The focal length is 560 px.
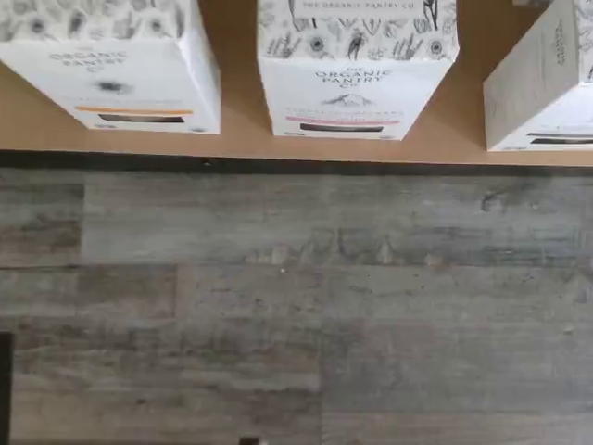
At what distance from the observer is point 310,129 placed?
48.5 centimetres

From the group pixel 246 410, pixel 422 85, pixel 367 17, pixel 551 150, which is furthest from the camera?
pixel 246 410

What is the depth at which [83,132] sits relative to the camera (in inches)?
20.22

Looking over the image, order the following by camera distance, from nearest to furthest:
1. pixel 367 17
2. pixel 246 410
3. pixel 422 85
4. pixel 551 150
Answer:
pixel 367 17
pixel 422 85
pixel 551 150
pixel 246 410

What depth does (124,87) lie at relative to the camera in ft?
1.33

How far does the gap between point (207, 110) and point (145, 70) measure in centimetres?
8.5

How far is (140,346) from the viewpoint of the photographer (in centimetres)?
56.2

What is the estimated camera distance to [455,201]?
0.58 m

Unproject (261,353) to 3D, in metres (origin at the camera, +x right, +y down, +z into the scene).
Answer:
(-0.043, 0.121, 0.560)

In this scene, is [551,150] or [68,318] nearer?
[551,150]

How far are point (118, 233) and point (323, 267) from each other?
8.44 inches

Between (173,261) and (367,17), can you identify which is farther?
(173,261)

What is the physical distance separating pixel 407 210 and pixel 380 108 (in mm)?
181

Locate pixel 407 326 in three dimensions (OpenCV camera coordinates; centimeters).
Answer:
(10.4, 9.5, 56.4)

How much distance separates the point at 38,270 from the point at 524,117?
477mm

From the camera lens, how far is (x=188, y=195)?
0.58 metres

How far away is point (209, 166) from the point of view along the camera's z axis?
0.58 meters

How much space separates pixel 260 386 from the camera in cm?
55.7

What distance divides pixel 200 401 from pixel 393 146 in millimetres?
311

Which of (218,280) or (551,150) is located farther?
(218,280)

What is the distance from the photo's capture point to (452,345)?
562mm

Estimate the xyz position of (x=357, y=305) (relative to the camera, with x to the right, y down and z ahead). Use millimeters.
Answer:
(53, 74, 566)

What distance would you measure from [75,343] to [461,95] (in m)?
0.45
